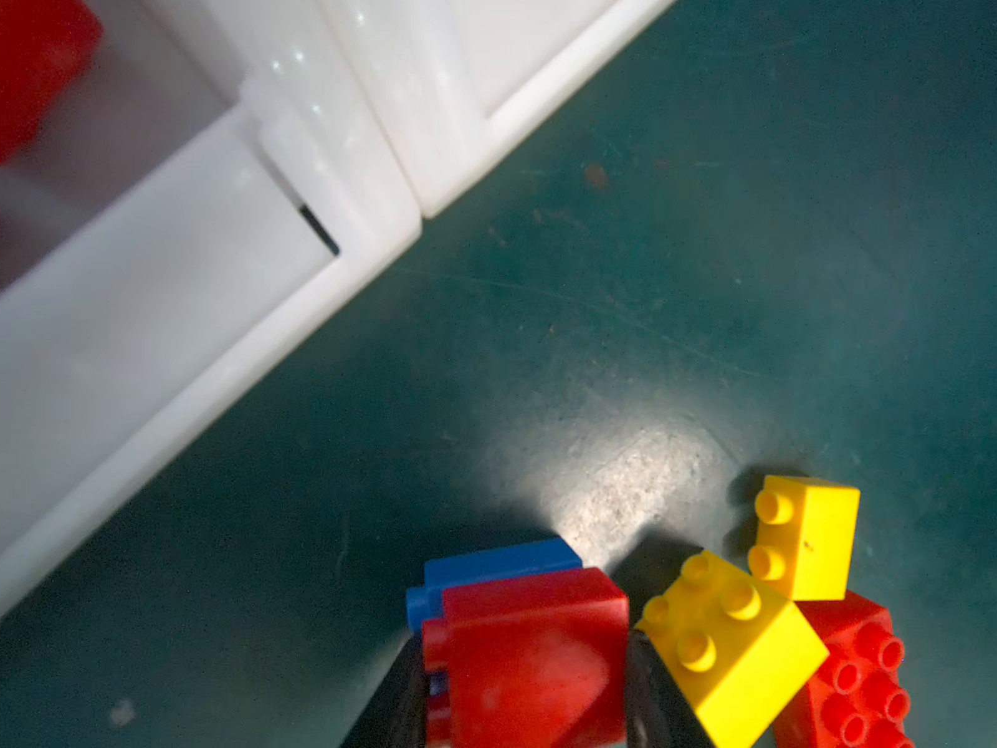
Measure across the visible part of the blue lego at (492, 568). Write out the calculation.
Actual size ≈ 4.2 cm
Endpoints: (406, 604), (563, 540)
Apparent size = √((563 - 406)² + (604 - 540)²) = 170 px
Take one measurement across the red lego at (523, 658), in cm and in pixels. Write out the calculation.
Actual size ≈ 4.0 cm
Endpoints: (424, 658), (625, 658)
Apparent size = 625 - 424 = 201 px
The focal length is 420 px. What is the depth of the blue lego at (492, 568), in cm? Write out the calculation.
Distance from the camera = focal length · actual size / apparent size = 420 · 4.2 / 170 = 10.4 cm
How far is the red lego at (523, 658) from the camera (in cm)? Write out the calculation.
Distance from the camera = focal length · actual size / apparent size = 420 · 4.0 / 201 = 8.4 cm
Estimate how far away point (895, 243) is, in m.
0.137
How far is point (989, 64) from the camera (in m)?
0.139
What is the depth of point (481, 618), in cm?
8.1
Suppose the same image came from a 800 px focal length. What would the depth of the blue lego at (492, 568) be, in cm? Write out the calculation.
Distance from the camera = focal length · actual size / apparent size = 800 · 4.2 / 170 = 19.8 cm
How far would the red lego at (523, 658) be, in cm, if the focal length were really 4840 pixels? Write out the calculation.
Distance from the camera = focal length · actual size / apparent size = 4840 · 4.0 / 201 = 96.3 cm
